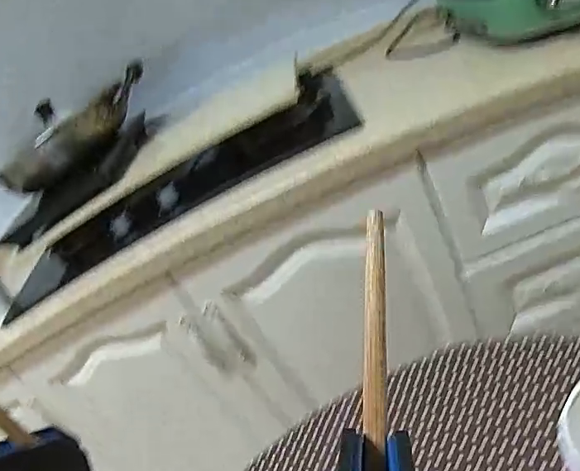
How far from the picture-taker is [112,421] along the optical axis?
0.913 m

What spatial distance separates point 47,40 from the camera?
3.582 feet

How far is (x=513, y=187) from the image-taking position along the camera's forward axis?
0.698 metres

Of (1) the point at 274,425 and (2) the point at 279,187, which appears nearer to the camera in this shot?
(2) the point at 279,187

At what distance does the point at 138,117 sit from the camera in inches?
41.46

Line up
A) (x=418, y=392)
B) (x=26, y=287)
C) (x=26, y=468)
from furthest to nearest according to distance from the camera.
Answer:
(x=26, y=287) > (x=418, y=392) > (x=26, y=468)

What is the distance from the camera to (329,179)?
679 millimetres

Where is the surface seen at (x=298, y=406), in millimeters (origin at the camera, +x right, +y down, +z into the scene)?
(11, 315, 909)

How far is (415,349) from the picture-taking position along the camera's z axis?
0.853 meters

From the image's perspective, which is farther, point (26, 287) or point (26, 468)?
point (26, 287)

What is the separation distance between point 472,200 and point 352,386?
1.316 feet

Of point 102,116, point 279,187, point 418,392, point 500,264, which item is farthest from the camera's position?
point 102,116

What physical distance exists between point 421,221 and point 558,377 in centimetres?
39.4

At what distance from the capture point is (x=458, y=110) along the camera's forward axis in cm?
63.8

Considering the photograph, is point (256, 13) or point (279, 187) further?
point (256, 13)

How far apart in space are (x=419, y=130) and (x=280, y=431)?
625mm

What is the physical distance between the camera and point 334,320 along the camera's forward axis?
2.656 feet

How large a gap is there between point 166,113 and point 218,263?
1.868 ft

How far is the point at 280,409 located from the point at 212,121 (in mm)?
535

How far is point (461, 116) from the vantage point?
2.097ft

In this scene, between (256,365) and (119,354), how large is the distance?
23.9 cm

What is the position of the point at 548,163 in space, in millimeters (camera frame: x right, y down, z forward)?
(370, -117, 677)

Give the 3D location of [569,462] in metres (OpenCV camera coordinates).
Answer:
(0.134, 0.107, 0.202)
